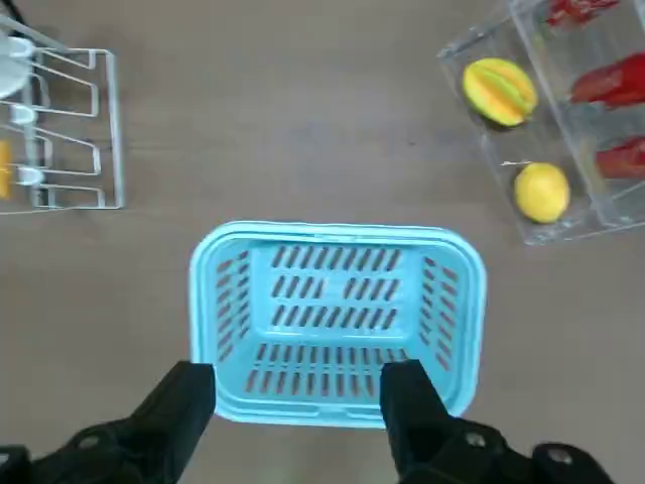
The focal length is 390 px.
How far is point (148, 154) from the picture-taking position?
586 mm

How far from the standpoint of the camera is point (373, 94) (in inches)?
22.15

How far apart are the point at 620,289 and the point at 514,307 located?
0.537ft

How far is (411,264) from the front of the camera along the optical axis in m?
0.597

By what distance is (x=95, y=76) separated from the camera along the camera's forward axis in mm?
569

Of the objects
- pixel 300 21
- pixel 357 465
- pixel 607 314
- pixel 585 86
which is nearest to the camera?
pixel 585 86

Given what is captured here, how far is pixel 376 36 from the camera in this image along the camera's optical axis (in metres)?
0.550

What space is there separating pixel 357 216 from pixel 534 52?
0.315m

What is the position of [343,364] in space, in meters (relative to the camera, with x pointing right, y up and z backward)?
(0.025, -0.168, -0.552)

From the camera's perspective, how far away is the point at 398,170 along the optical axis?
579 millimetres

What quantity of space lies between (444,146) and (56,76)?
581mm

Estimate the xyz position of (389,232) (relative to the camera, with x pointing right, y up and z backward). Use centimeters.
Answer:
(6.8, 1.5, -41.5)

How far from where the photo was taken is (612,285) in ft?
1.962

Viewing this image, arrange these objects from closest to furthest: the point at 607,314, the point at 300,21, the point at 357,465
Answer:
the point at 300,21 < the point at 607,314 < the point at 357,465

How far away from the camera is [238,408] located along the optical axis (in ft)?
1.495

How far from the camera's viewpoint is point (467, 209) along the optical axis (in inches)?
23.06

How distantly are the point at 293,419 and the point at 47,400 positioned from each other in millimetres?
483

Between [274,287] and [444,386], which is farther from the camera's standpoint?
[274,287]

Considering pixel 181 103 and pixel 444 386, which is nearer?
pixel 444 386

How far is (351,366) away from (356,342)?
6.5 cm

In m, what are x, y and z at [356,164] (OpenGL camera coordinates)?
(0.045, 0.121, -0.580)

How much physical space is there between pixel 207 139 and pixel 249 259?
0.622 ft

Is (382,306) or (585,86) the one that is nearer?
(585,86)
